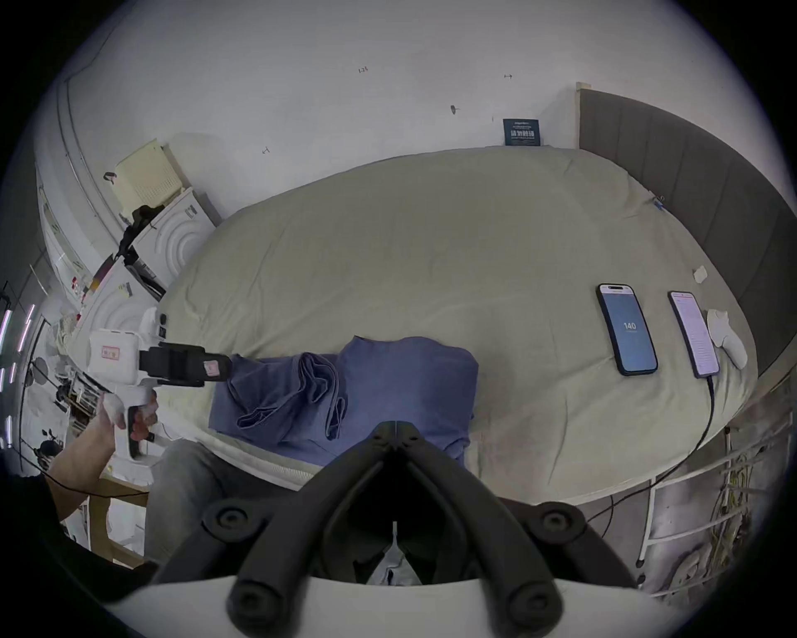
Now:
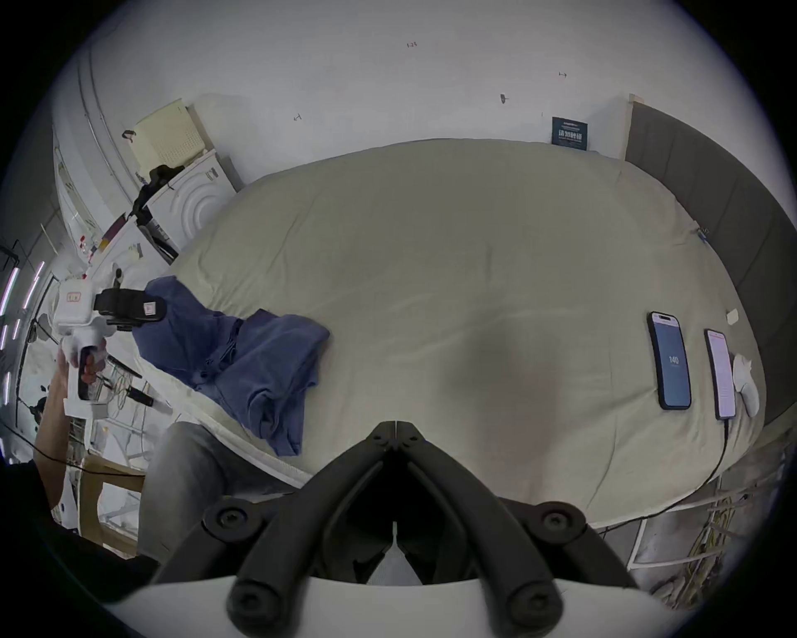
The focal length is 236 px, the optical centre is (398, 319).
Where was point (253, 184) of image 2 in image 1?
[231, 218]
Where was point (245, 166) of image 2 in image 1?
[221, 201]
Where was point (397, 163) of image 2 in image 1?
[358, 186]
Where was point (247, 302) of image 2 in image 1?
[230, 327]
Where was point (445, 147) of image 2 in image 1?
[402, 165]
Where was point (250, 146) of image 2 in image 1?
[224, 181]
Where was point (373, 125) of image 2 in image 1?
[336, 151]
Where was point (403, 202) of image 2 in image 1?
[360, 223]
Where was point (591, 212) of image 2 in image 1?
[537, 203]
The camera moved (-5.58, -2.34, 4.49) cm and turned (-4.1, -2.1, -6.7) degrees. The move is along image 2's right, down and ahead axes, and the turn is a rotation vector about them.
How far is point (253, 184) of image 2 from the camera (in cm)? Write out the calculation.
Match in image 1: (231, 218)
Lens distortion: too large to triangulate
Depth by eye: about 104.4 cm
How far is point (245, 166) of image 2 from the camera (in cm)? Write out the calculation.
Match in image 1: (221, 201)
Lens distortion: too large to triangulate
Depth by eye: about 110.8 cm
